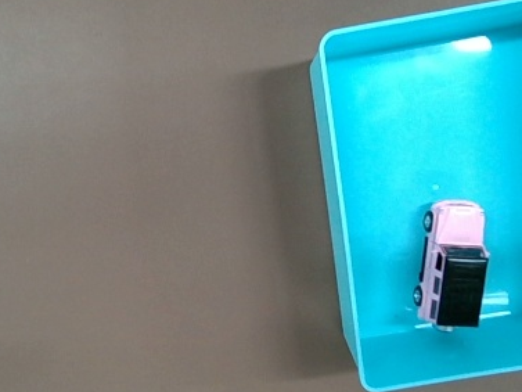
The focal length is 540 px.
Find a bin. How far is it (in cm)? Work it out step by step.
Location: (337, 215)
Edges: (461, 8), (509, 372)
Apparent size = √((509 − 461)² + (372 − 8)²) = 367 px
Actual size ≈ 31.6 cm
Distance from the camera = focal length × actual size ÷ apparent size = 540 × 31.6 ÷ 367 = 46.5 cm
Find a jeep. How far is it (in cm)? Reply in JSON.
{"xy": [450, 263], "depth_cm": 51.5}
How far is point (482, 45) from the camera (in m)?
0.523
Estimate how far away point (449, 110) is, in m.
0.536
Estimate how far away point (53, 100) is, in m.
0.545
